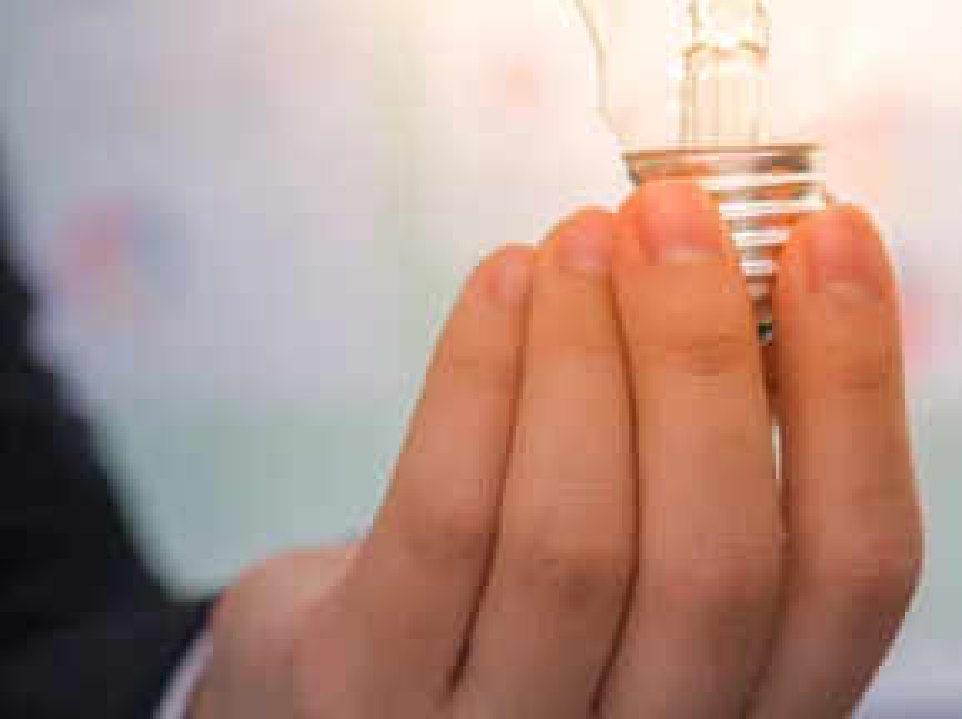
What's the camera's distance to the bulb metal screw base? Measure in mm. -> ~440 mm
